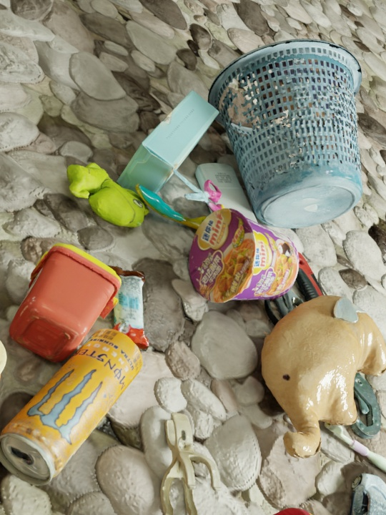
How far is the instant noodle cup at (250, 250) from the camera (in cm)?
79.0
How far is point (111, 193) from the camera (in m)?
0.750
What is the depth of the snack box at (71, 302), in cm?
61.0
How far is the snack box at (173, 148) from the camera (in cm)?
85.4
